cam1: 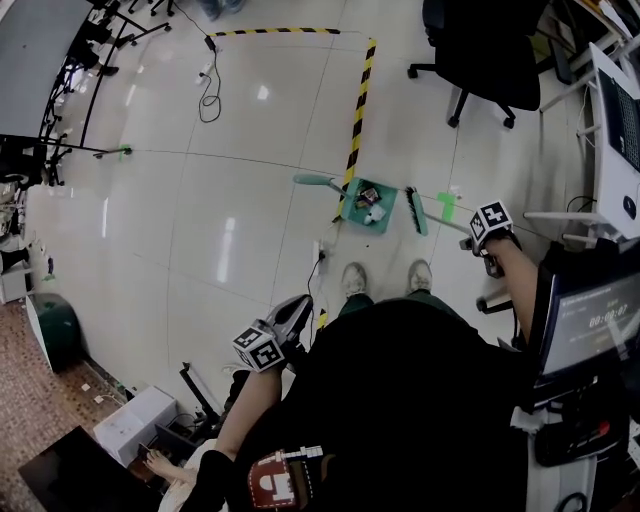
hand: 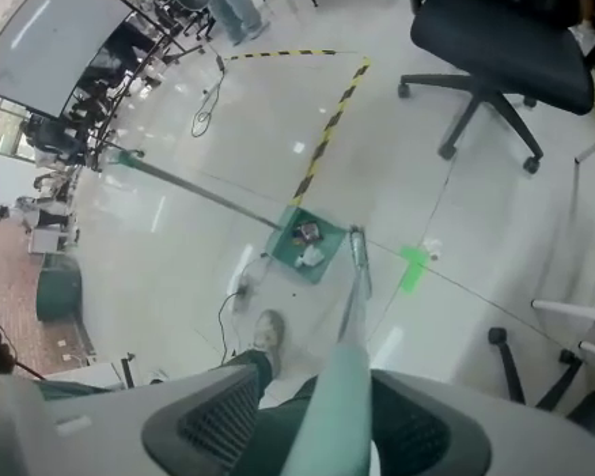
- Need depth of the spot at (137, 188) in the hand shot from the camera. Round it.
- Roughly 163 centimeters
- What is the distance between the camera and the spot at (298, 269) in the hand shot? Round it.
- Roughly 82 centimeters
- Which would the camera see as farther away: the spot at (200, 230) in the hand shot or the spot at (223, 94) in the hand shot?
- The spot at (223, 94) in the hand shot
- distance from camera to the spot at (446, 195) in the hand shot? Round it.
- Roughly 67 centimeters
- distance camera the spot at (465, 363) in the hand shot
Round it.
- Roughly 51 centimeters
